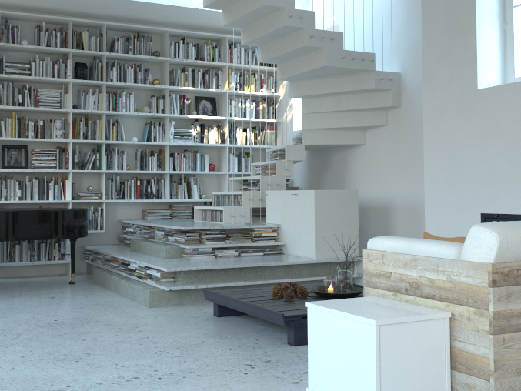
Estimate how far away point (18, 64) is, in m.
8.208
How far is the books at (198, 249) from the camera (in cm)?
679.3
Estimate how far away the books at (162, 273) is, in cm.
621.3
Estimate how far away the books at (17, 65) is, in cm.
821.4
